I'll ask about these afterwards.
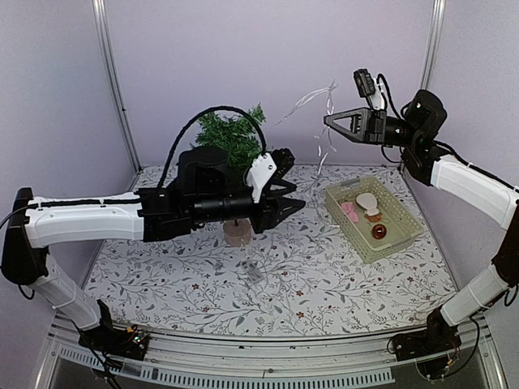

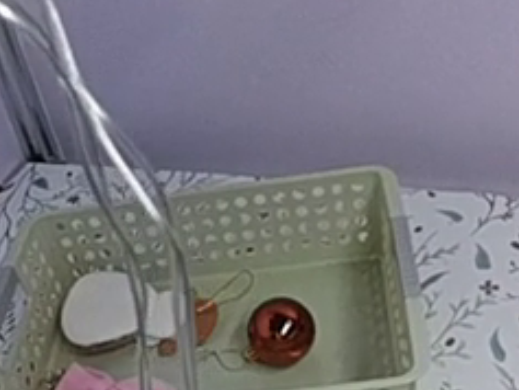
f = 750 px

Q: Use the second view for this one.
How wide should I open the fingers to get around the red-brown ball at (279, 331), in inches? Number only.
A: 1.8
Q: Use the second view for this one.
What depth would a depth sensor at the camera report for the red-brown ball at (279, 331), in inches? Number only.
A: 19.8
